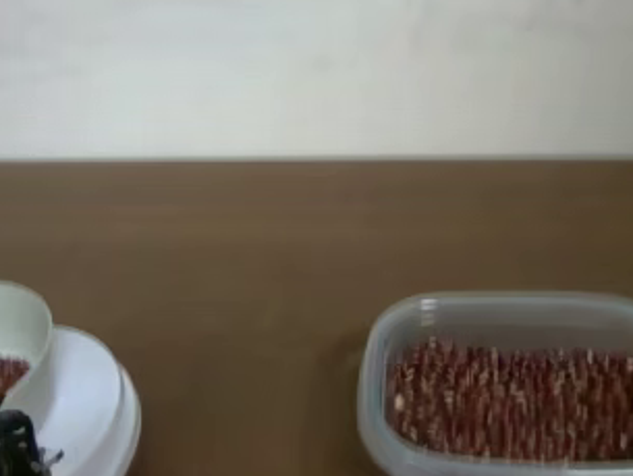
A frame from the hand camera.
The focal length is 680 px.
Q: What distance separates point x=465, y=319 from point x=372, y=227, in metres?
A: roughly 0.216 m
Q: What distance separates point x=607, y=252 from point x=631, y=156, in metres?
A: roughly 0.178 m
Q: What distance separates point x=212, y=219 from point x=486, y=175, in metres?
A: roughly 0.259 m
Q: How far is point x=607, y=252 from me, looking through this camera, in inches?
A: roughly 20.3 in
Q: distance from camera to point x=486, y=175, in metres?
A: roughly 0.634 m
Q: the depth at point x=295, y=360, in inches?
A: roughly 17.5 in
